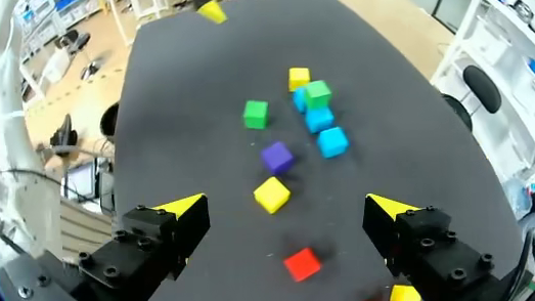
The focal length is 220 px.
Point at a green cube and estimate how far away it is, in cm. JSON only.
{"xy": [254, 116], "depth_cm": 31.0}
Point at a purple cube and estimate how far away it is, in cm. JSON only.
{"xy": [277, 157], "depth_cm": 27.5}
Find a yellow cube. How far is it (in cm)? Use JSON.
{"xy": [272, 195], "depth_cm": 24.4}
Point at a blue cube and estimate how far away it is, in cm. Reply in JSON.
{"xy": [331, 141], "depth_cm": 29.7}
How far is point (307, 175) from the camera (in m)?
0.295
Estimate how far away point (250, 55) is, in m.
0.438
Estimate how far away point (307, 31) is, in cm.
51.6
